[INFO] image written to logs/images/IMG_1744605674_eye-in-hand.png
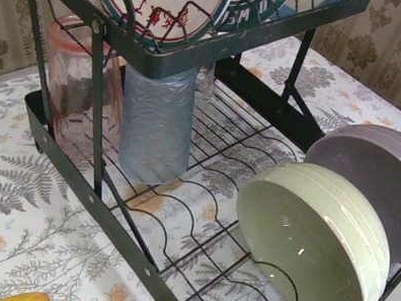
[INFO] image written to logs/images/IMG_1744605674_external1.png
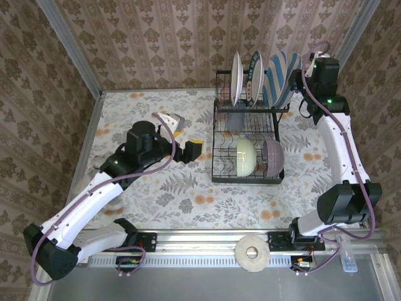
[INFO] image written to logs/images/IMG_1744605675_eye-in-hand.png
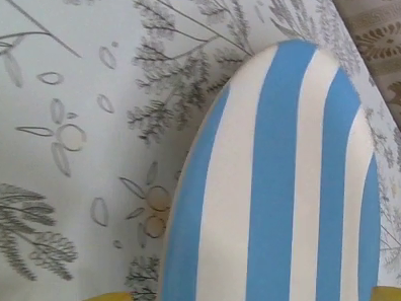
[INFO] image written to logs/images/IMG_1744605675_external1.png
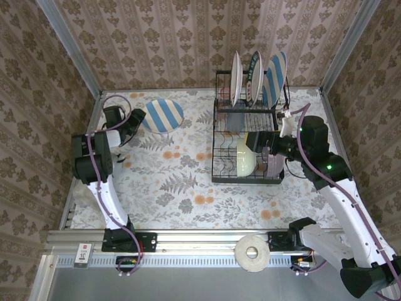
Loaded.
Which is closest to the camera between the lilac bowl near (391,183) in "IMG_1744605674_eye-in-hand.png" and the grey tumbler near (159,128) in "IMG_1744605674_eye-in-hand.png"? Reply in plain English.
Looks like the lilac bowl.
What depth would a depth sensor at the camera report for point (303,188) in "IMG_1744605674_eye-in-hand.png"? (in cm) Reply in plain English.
That's 29.6 cm.
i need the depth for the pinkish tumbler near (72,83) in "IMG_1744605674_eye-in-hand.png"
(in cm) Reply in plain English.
39.6 cm.
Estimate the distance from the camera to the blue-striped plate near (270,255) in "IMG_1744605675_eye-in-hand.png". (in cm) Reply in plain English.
Close to 15.9 cm.
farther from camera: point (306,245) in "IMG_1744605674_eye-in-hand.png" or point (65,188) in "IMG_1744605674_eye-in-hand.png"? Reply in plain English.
It's point (65,188) in "IMG_1744605674_eye-in-hand.png".
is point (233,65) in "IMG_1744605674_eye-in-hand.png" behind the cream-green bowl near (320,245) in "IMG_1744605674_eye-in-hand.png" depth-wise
Yes
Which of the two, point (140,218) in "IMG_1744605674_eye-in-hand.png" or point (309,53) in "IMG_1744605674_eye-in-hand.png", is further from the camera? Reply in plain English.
Point (309,53) in "IMG_1744605674_eye-in-hand.png", by depth.
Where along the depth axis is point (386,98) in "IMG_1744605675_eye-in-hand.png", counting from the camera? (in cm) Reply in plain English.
I'd say 36.3 cm.
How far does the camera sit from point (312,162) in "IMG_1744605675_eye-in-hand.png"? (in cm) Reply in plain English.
About 18.9 cm from the camera.
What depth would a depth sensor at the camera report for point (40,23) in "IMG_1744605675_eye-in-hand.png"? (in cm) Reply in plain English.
Roughly 11.8 cm from the viewpoint.
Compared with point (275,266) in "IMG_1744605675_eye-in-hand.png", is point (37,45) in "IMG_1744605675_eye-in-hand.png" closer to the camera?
Yes
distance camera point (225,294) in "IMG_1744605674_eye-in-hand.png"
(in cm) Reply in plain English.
The depth is 40.0 cm.
